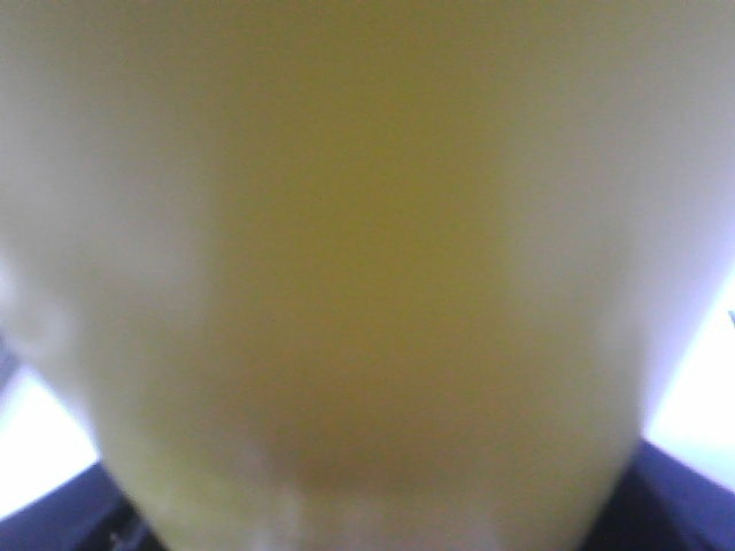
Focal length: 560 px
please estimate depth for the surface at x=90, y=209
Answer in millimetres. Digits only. 58
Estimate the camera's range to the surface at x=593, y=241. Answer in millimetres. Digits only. 76
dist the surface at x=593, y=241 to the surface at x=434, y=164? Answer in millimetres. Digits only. 31
